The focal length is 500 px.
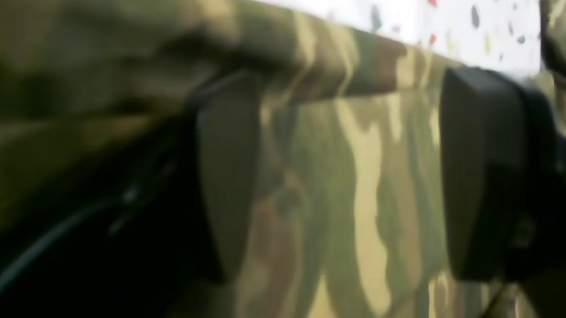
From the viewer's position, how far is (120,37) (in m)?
0.104

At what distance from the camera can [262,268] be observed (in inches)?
4.97

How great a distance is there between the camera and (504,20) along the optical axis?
291 mm

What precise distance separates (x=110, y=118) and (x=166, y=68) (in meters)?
0.015

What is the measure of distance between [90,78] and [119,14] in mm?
14

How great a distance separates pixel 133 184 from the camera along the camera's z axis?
8.3 centimetres

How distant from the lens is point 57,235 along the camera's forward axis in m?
0.071

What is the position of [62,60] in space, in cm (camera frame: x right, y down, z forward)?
(-4.0, -1.8, 9.8)

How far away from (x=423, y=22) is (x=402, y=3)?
1.8 cm

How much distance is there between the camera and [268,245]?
0.417 feet

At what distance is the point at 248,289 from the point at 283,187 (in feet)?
0.088

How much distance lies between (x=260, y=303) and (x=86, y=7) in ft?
0.249

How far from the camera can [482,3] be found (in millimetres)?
265

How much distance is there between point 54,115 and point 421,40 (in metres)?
0.158

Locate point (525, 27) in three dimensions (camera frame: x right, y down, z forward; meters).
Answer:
(0.168, -0.091, 0.321)

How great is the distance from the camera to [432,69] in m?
0.202

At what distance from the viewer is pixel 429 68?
7.84 inches

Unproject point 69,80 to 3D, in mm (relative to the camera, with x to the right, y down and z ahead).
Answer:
(-39, -15, 100)
